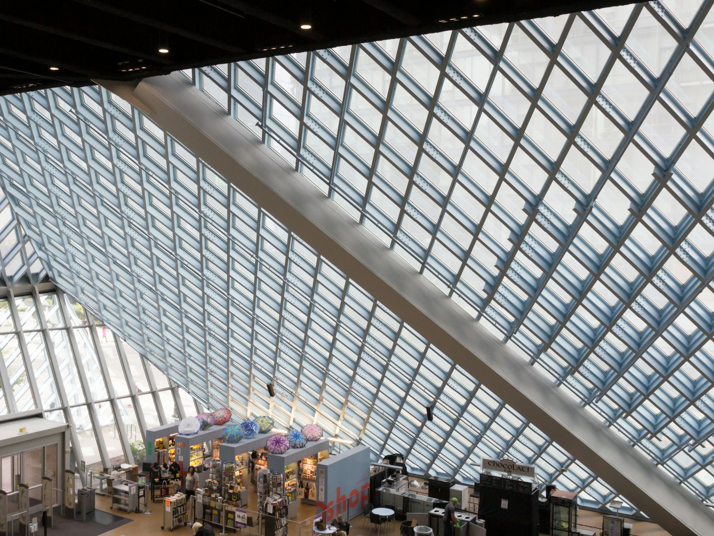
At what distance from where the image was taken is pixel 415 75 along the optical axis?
16.0 meters

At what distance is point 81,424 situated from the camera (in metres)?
33.5

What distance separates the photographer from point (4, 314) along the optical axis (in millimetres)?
32919

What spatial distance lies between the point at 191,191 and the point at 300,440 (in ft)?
41.2

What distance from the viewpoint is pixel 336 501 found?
27665 mm

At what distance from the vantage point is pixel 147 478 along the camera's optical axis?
30.4m

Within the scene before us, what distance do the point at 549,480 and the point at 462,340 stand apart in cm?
1172

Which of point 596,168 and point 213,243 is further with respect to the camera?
point 213,243

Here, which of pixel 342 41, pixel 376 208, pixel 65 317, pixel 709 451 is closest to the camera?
pixel 342 41

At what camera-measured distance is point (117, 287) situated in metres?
33.6

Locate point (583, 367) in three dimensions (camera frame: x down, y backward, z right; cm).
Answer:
(303, -2212, 683)

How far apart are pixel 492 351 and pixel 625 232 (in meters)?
6.09

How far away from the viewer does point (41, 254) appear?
1362 inches

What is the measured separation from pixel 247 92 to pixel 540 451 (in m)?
17.8

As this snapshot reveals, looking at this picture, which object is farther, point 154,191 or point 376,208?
point 154,191

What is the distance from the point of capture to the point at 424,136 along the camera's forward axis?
1724 centimetres

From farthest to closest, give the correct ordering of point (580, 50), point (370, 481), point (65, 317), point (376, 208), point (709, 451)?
point (65, 317) > point (370, 481) > point (709, 451) > point (376, 208) > point (580, 50)

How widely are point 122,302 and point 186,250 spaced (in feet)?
27.5

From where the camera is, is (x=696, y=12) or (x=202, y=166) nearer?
(x=696, y=12)

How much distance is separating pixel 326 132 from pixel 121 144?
8826mm

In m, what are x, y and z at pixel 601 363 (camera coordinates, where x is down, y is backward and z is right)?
(2.86, -21.85, 7.28)

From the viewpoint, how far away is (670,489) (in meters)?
25.6

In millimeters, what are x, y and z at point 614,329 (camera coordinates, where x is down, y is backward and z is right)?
(1716, -20226, 7082)
